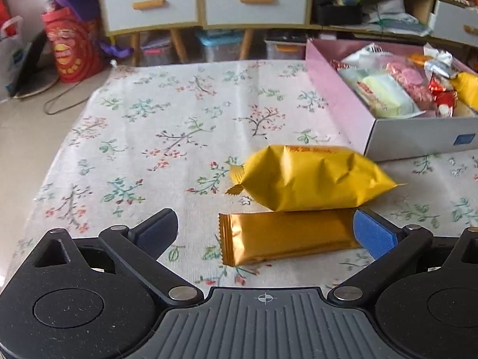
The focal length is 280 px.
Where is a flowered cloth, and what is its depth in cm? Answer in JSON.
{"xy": [156, 139], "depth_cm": 26.5}
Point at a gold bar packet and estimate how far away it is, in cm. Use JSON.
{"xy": [254, 237], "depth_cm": 17.6}
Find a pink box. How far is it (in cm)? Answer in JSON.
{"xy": [382, 139], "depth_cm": 22.7}
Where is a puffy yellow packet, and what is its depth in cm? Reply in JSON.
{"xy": [281, 177], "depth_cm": 18.0}
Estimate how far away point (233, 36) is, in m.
1.052
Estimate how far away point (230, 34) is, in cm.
106.2
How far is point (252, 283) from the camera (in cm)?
16.2
